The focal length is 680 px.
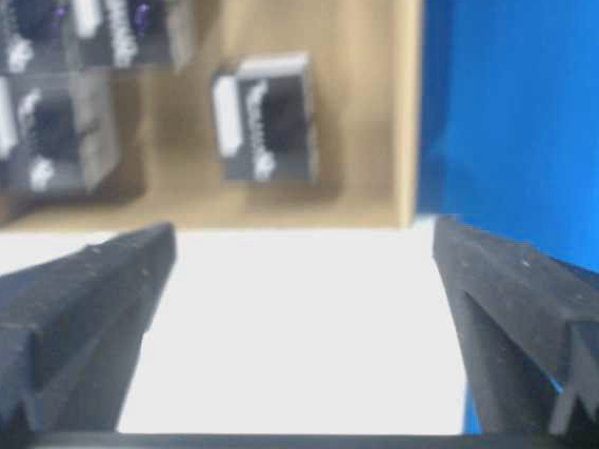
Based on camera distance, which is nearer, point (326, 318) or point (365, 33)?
point (365, 33)

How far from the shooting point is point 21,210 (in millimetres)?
375

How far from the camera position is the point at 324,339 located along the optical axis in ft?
1.45

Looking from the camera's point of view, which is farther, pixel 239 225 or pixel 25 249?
pixel 25 249

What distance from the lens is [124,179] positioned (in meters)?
0.41

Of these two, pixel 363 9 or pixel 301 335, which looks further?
pixel 301 335

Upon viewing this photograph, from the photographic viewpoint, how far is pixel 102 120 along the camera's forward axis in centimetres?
37.2

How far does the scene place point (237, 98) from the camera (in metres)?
0.34

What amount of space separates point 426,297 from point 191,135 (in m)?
0.17

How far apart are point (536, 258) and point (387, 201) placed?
269 mm

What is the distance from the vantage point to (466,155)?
40.0 centimetres

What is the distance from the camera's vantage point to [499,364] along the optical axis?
0.410 feet

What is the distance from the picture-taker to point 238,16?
0.37 m

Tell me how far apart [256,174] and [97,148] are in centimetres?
8.9

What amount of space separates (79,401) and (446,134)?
31.4 centimetres

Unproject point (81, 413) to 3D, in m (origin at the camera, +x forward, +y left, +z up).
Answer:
(0.118, 0.038, -0.033)

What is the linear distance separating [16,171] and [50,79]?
5.3 cm

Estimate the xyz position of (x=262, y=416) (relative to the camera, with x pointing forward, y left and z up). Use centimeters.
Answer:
(46.2, 2.5, -13.0)

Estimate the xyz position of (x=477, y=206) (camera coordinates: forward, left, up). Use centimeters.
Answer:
(41.0, -10.6, 1.1)

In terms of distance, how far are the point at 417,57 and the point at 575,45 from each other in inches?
4.62

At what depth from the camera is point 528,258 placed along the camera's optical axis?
0.393ft
